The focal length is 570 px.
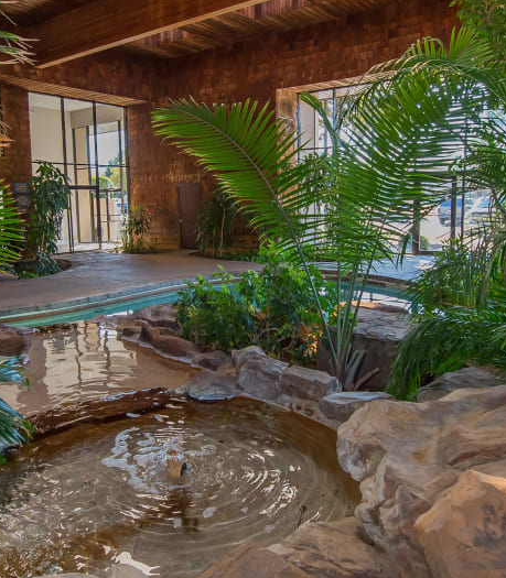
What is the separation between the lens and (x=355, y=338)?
403cm

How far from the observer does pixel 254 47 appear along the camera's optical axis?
501 inches

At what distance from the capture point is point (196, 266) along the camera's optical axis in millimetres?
11188

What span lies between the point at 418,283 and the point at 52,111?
12.8 meters

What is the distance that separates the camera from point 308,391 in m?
3.56

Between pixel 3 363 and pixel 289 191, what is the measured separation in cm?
208

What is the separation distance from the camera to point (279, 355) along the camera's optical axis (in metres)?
4.56

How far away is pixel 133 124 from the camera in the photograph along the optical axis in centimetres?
1504

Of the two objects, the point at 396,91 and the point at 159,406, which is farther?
the point at 159,406

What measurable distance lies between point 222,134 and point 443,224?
10665 millimetres

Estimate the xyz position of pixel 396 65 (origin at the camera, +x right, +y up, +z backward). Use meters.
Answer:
(0.72, 1.13, -2.89)

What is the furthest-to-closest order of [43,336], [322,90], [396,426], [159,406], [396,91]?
[322,90] → [43,336] → [159,406] → [396,91] → [396,426]

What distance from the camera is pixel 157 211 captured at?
15.0 m

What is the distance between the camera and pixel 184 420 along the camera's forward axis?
3.32 m

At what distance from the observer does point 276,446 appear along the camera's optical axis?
2.98 metres

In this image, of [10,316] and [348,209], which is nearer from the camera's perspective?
[348,209]

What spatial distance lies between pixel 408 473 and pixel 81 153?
14.7 m

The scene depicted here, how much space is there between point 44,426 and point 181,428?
768 mm

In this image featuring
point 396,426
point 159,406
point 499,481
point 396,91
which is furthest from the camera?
point 159,406

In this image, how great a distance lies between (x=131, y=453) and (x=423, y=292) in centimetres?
182

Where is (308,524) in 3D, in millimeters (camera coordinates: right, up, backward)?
(187, -809, -2001)

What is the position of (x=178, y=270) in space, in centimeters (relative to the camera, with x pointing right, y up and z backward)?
(-140, 35, -1058)
